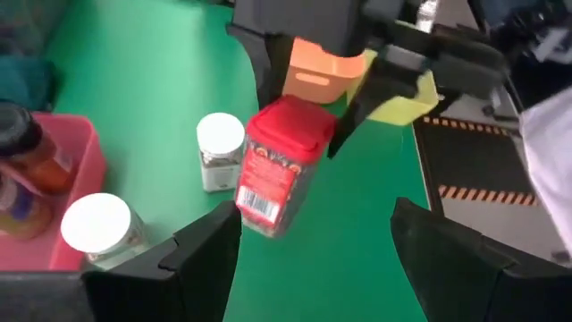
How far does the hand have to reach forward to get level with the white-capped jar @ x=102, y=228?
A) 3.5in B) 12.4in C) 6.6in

A

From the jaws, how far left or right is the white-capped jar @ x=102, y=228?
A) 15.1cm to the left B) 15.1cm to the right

A

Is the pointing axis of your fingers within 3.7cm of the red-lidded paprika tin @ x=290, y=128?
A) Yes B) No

A

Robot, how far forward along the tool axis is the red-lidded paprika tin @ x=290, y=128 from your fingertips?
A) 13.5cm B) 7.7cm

B

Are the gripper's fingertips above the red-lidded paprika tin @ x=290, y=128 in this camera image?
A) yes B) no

B

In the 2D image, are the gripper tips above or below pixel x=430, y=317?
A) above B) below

A

